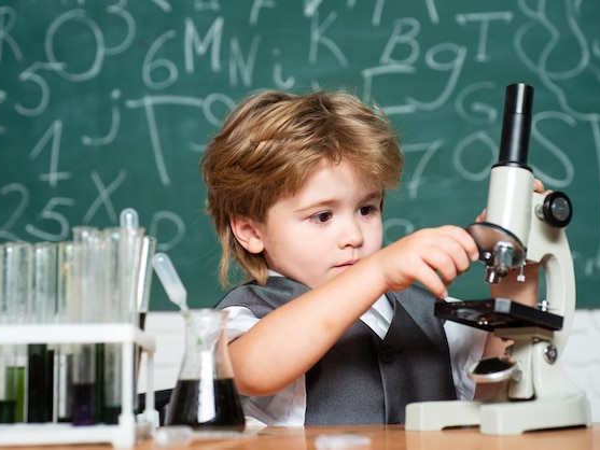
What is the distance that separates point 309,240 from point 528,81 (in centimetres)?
136

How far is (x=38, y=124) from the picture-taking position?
8.41 ft

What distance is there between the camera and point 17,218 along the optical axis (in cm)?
253

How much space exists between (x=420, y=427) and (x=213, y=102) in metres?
1.70

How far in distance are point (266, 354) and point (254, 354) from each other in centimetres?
2

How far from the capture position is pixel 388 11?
2.58 meters

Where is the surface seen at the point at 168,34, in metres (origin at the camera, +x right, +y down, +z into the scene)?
(-0.38, -0.55, 2.59)

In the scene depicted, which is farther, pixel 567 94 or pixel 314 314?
pixel 567 94

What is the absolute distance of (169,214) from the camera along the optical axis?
8.26 ft

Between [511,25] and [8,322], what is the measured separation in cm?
201

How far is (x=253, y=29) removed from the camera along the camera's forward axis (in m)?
2.58

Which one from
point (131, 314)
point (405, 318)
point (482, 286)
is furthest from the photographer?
point (482, 286)

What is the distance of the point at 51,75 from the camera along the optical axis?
2.59 meters

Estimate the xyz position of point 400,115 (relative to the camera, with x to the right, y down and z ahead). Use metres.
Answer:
(0.29, -0.31, 2.55)

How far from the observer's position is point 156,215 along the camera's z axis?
2521 millimetres

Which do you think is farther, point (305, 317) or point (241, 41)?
point (241, 41)

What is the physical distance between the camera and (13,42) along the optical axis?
2.60 metres

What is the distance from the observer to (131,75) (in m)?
2.58

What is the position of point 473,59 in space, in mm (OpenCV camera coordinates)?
(502, -479, 2562)

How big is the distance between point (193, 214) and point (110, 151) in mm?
303

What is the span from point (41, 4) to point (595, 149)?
1659 millimetres

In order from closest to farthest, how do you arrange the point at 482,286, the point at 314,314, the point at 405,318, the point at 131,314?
the point at 131,314 < the point at 314,314 < the point at 405,318 < the point at 482,286
